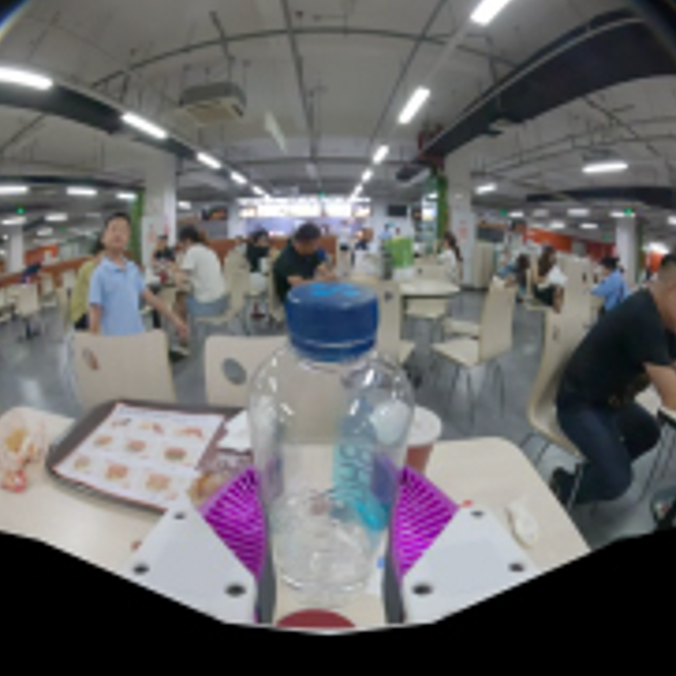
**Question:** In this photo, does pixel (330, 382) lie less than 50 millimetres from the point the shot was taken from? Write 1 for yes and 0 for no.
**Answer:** 0

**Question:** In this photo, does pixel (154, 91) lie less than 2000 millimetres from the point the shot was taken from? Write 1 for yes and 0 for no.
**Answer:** 0

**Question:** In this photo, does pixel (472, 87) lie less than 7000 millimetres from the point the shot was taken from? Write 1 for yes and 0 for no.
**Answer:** 1

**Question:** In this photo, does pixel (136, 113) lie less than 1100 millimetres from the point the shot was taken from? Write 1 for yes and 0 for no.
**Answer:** 0

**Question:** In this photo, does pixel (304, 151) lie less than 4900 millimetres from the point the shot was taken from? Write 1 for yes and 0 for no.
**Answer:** 0

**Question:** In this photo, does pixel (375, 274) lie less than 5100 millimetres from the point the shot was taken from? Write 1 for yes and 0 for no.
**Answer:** 1

